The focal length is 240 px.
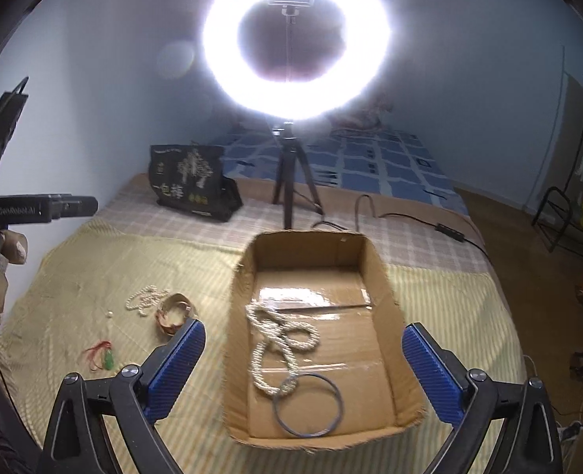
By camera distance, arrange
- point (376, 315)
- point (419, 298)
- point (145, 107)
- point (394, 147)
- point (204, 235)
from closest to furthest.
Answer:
point (376, 315) < point (419, 298) < point (204, 235) < point (145, 107) < point (394, 147)

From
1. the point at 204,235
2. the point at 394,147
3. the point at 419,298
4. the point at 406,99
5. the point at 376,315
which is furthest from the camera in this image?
the point at 406,99

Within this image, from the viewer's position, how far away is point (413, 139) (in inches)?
46.51

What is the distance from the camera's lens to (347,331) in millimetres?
276

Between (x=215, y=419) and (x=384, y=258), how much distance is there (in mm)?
345

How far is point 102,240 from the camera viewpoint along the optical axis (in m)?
0.416

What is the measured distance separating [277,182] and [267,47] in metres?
0.269

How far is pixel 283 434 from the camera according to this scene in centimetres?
17.8

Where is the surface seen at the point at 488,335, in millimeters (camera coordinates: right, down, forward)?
(288, 141, 245)

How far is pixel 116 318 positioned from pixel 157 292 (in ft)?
0.269

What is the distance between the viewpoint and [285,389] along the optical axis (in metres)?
0.212

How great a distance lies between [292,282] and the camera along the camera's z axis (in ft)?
1.108

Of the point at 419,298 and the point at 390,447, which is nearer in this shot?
the point at 390,447

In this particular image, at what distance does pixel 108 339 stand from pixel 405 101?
1746 mm

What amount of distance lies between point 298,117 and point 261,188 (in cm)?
24.1

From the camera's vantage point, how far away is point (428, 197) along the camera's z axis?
60.5 centimetres

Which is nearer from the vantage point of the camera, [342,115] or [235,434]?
[235,434]

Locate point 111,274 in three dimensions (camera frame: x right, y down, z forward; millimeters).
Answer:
(-327, 62, 347)

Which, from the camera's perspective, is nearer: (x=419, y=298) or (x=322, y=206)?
(x=419, y=298)

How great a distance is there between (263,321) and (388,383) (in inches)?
6.60

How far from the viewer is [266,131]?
108.2cm

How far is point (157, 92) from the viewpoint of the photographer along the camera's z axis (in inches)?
24.41

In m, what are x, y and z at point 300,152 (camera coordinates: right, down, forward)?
(0.015, -0.147, 0.404)
